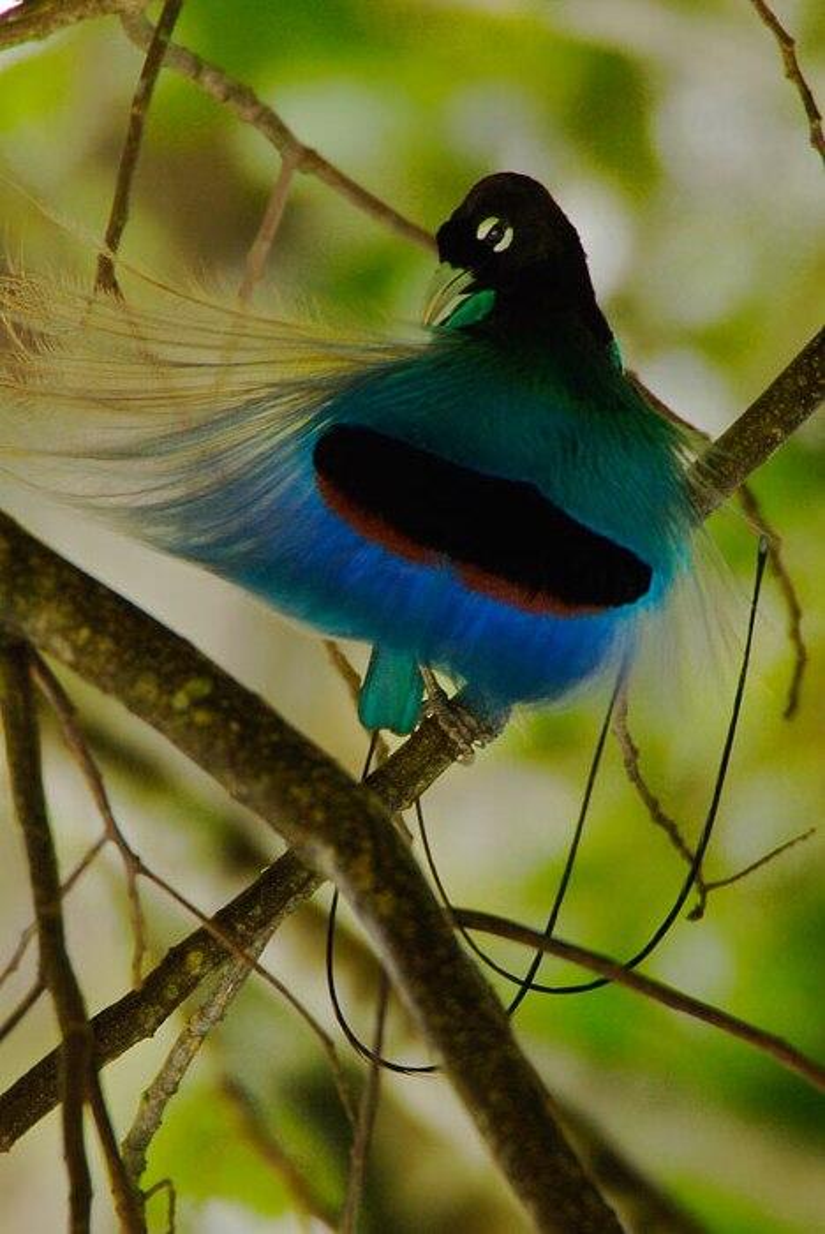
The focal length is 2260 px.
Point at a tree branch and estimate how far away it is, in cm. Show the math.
Position in the image: (274, 131)
Opposite edges: (126, 14), (432, 247)
Size in the image = sqrt((432 - 126)^2 + (247 - 14)^2) = 385 px
Real size ≈ 17.1 cm
Distance from the camera = focal length * real size / size in the image = 2260 * 17.1 / 385 = 100.4 cm
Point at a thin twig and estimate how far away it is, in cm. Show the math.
Position in the image: (163, 882)
Opposite edges: (32, 663), (353, 1115)
Size in the image = sqrt((353 - 32)^2 + (1115 - 663)^2) = 554 px
Real size ≈ 18.7 cm
Distance from the camera = focal length * real size / size in the image = 2260 * 18.7 / 554 = 76.3 cm
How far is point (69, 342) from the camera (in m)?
0.90
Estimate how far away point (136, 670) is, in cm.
73.3
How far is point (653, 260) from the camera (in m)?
1.31
